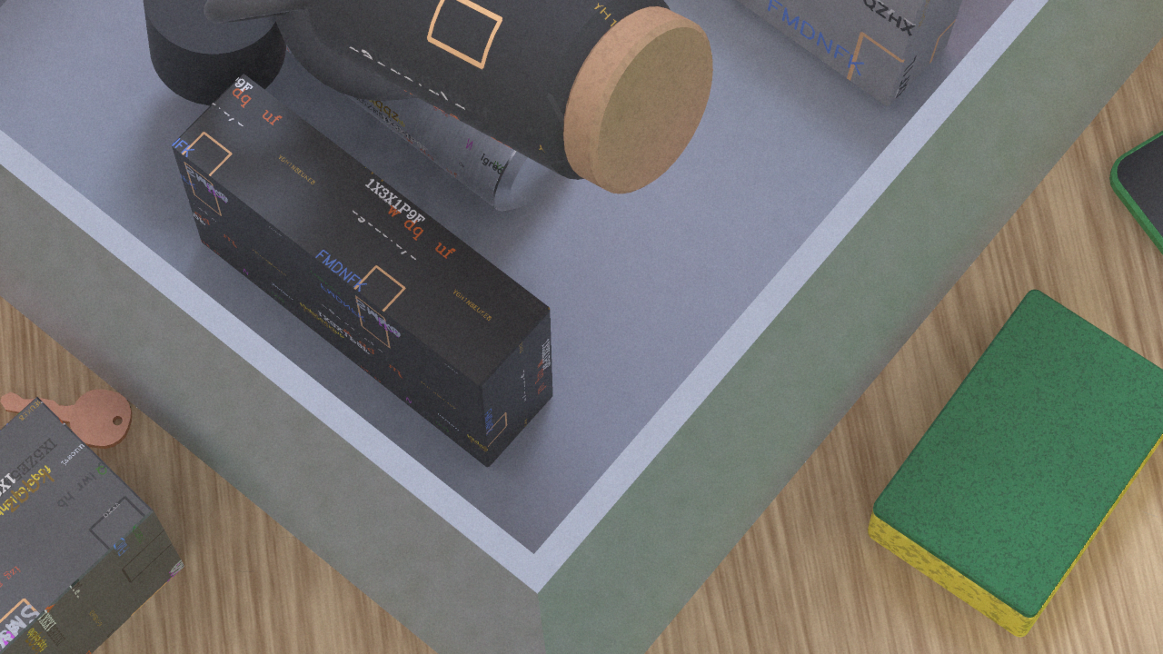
The photo places the box seen at (367, 270) at a depth of 1.016 m.
Between the sponge seen at (1024, 463) and the jar seen at (542, 74), the one more in the foreground is the jar.
Between the key seen at (86, 415) and the surface at (786, 285), the one that lies farther from the camera is the key seen at (86, 415).
Measured from the camera, the surface at (14, 305) is 1.109 m away.
The surface at (546, 328) is at a depth of 1.020 m.
The surface at (631, 559) appears at a camera distance of 0.920 m.
Between the box seen at (367, 270) and the jar seen at (542, 74), the distance is 0.163 m.
